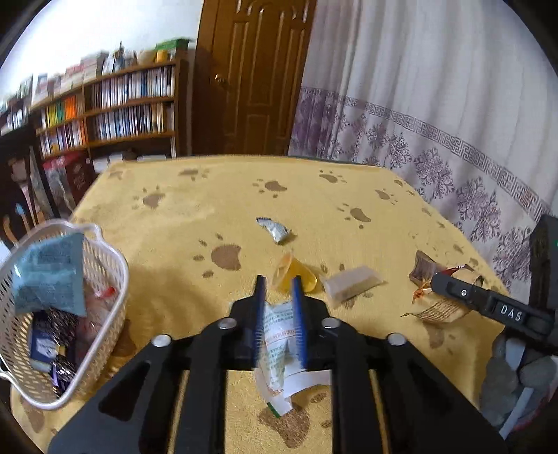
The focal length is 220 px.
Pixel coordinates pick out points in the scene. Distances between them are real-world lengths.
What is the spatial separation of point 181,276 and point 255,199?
18.7cm

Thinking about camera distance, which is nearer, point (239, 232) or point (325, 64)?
point (239, 232)

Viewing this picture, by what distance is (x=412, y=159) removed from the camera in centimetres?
60.6

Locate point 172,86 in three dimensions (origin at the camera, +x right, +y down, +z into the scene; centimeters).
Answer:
(-70.0, -95.2, 107.6)

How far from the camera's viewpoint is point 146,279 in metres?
0.202

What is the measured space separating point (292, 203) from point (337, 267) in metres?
0.145

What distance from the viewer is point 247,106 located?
1425 millimetres

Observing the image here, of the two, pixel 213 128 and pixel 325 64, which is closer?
pixel 325 64

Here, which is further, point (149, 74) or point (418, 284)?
point (149, 74)

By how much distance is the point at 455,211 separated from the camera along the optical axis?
1.585 ft

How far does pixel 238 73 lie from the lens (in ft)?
4.101

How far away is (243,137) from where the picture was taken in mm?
1580

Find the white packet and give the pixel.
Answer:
(279, 335)

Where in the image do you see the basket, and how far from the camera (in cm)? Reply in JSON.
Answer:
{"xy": [115, 265], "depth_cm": 14.6}

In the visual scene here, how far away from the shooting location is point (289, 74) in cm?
131.0

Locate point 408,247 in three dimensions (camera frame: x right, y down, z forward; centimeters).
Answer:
(22.6, 3.3, 31.8)

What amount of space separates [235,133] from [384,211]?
1452 mm

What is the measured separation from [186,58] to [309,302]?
5.517 feet

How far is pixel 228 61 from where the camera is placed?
3.847ft
